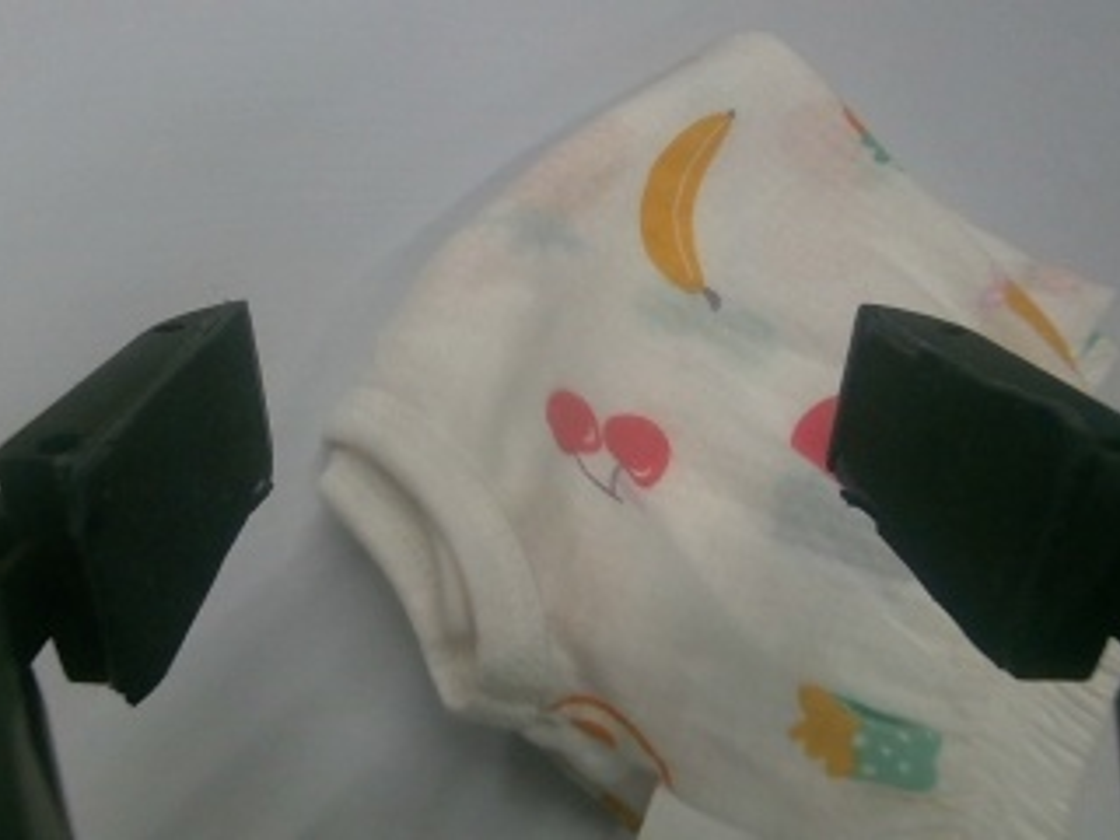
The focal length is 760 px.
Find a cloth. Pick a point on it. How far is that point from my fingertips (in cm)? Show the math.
Where the fingertips would meet: pixel (530, 387), depth ~ 10.8 cm
Cloth: pixel (673, 621), depth ~ 12.2 cm
Ahead = object depth - fingertip depth = 12.2 - 10.8 = 1.4 cm
Right of the fingertips ~ 2.4 cm
Down from the fingertips ~ 3.7 cm
Straight-line distance = sqrt(ahead**2 + right**2 + down**2) = sqrt(1.4**2 + 2.4**2 + 3.7**2) = 4.6 cm
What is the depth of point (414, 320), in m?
0.14
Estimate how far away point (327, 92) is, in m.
0.18
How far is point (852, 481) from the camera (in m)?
0.10
